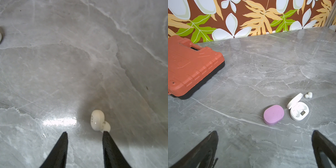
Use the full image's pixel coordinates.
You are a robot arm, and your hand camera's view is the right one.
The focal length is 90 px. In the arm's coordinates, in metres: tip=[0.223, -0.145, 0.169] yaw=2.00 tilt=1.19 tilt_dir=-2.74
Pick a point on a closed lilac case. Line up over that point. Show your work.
Closed lilac case: at (273, 115)
Going straight down, the gripper lands at: (259, 157)
Offset right in the image ≈ 0.037 m
Offset up in the image ≈ 0.082 m
Image right, in the arm's axes = (cos(yaw), sin(yaw)) = (cos(2.00), sin(2.00)) = (-0.416, 0.909)
Image up, in the arm's axes = (-sin(yaw), cos(yaw)) = (-0.909, -0.416)
Move = offset right × image right + offset up × image up = 0.037 × (-0.416, 0.909) + 0.082 × (-0.909, -0.416) = (-0.090, 0.000) m
Goal = tip + move = (0.223, -0.145) + (-0.090, 0.000) = (0.133, -0.145) m
Distance to move = √((-0.090)² + 0.000²) = 0.090 m
Lined up already (within 0.02 m)? 0.090 ≥ 0.02, so no
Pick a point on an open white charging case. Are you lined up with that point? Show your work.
Open white charging case: at (299, 111)
Going straight down, the gripper lands at: (259, 157)
Offset right in the image ≈ 0.112 m
Offset up in the image ≈ 0.096 m
Image right, in the arm's axes = (cos(yaw), sin(yaw)) = (cos(2.00), sin(2.00)) = (-0.416, 0.909)
Image up, in the arm's axes = (-sin(yaw), cos(yaw)) = (-0.909, -0.416)
Move = offset right × image right + offset up × image up = 0.112 × (-0.416, 0.909) + 0.096 × (-0.909, -0.416) = (-0.134, 0.062) m
Goal = tip + move = (0.223, -0.145) + (-0.134, 0.062) = (0.089, -0.083) m
Distance to move = √((-0.134)² + 0.062²) = 0.148 m
Lined up (within 0.02 m)? 0.148 ≥ 0.02, so no
